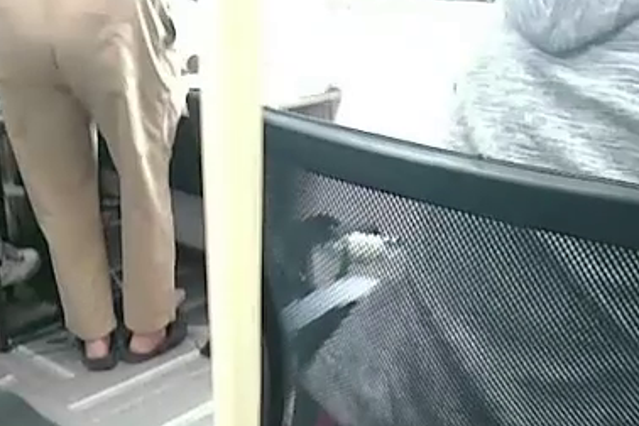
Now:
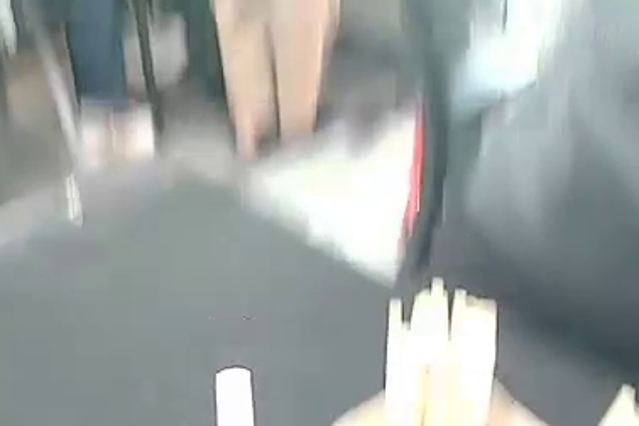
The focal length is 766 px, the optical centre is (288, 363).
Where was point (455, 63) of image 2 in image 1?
[290, 301]
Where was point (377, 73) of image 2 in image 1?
hidden
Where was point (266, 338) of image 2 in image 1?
out of view
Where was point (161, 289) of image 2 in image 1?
out of view
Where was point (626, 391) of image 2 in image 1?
out of view
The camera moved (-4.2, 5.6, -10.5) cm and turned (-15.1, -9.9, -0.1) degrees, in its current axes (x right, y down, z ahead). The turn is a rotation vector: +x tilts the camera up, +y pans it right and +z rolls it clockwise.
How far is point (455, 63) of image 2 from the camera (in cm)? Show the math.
Same point in image 1: (290, 301)
Lens distortion: small
With the camera's turn undone = (290, 301) rotated by (15.1, 9.9, 0.1) degrees = (429, 85)
Disparity in x = 429 - 455 = -26 px
Pixels from centre = 429 - 288 = 141 px
Depth = (focal length · move right - pixels from centre · move ahead) / disparity = (766 · (-4.2) - 141 · (-10.5)) / (-26) = (-3217.2 - (-1480.5)) / (-26) = -1736.7 / (-26) = 66.8 cm
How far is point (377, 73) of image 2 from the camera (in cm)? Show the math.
Same point in image 1: hidden, so can't triangulate
Depth ≈ 238.5 cm
